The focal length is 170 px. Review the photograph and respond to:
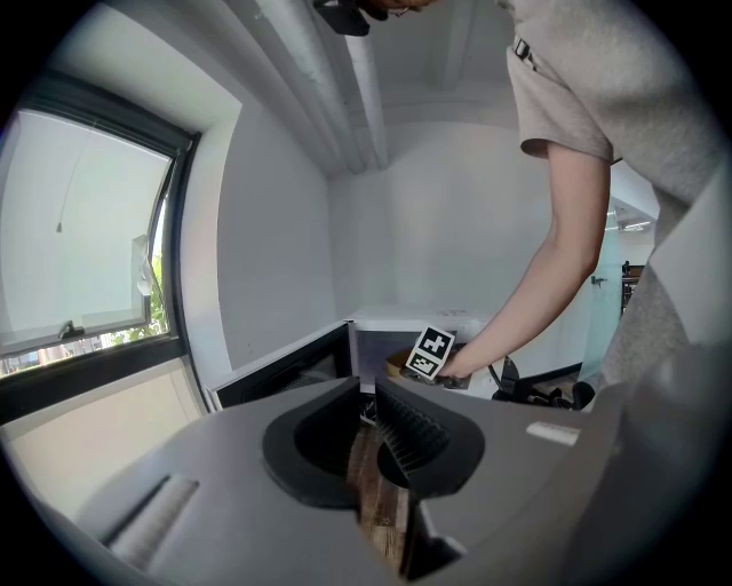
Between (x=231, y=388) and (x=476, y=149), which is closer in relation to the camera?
(x=231, y=388)

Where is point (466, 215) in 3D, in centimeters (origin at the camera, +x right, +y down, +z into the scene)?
(79.0, -61.0, 120.4)

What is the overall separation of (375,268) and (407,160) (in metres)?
0.983

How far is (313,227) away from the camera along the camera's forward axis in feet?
3.584

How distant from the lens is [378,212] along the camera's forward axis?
1.333 metres

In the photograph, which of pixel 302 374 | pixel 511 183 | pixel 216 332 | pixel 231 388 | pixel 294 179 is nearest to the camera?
pixel 231 388

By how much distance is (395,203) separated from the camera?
130.2 cm

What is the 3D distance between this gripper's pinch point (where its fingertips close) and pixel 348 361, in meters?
0.388

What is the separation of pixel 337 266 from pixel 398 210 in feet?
2.218

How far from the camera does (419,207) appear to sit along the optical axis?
127.0 centimetres

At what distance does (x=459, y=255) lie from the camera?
1.240m

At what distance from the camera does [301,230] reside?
36.35 inches

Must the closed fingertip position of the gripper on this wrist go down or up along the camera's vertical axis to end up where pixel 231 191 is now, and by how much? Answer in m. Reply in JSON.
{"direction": "up", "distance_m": 0.382}

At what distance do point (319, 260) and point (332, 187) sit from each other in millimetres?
736

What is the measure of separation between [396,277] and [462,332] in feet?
3.211

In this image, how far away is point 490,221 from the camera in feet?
3.834

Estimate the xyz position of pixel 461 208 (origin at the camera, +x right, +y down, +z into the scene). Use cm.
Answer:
(75.7, -66.8, 120.7)

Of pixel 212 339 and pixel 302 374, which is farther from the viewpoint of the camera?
pixel 212 339

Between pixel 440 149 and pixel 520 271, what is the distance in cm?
125.0

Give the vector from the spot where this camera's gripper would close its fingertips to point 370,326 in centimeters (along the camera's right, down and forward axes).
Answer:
(0.1, 4.1, 35.7)

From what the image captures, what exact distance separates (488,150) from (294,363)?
2.047 meters

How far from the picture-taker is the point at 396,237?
1.321 metres

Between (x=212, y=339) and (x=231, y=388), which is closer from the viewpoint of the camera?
(x=231, y=388)

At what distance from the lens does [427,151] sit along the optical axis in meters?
1.213

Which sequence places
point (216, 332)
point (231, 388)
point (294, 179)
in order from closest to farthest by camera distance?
point (231, 388) < point (216, 332) < point (294, 179)

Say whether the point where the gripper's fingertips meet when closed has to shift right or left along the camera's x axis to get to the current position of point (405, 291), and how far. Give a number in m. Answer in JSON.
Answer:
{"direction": "right", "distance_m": 0.295}

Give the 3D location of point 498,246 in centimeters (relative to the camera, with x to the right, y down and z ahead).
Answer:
(105.3, -36.6, 117.2)
